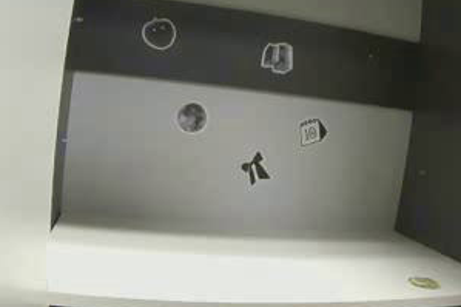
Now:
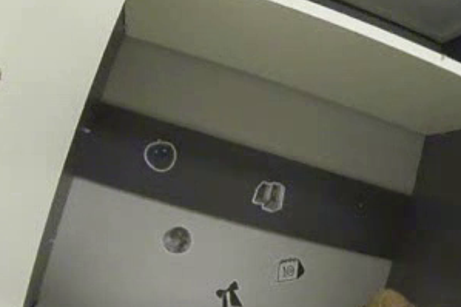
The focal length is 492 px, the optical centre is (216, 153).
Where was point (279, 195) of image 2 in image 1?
[288, 55]
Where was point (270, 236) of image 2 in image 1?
[286, 99]
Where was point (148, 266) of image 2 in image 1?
[168, 149]
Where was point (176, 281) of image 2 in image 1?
[199, 160]
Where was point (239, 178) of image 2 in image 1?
[244, 43]
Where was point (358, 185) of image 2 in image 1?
[365, 42]
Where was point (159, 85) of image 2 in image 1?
out of view
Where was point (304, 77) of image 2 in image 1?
out of view
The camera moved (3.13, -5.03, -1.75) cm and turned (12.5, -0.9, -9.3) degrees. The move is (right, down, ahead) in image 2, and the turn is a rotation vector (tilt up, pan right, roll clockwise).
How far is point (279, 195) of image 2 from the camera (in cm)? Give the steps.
Match in image 1: (288, 55)
Lens distortion: too large to triangulate
Depth ≈ 70.3 cm
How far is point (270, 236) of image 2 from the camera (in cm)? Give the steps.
Match in image 1: (286, 99)
Lens distortion: too large to triangulate
Depth ≈ 69.4 cm
